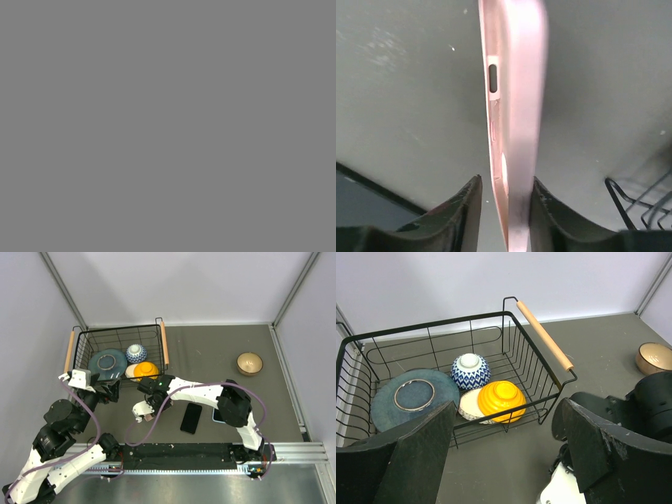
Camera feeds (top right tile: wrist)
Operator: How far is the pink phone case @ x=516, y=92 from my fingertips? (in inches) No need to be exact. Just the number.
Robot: 3
